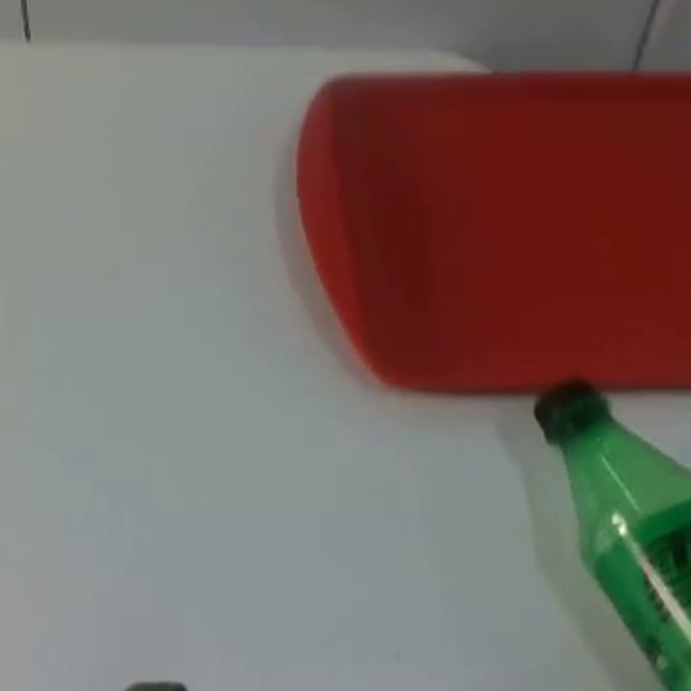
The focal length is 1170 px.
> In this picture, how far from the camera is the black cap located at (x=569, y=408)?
52.6cm.
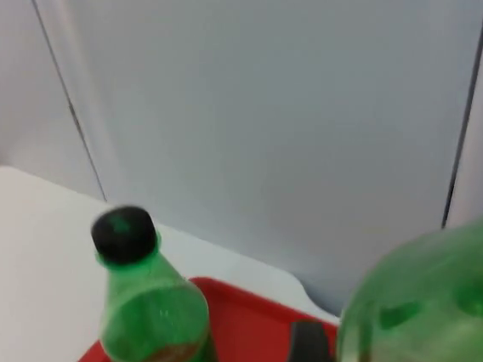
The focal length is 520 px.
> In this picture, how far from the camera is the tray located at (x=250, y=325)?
49.7cm.
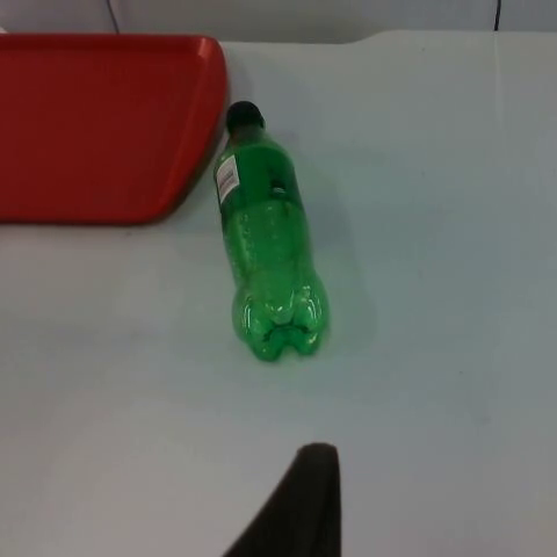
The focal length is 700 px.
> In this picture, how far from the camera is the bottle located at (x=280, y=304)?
44.8cm.
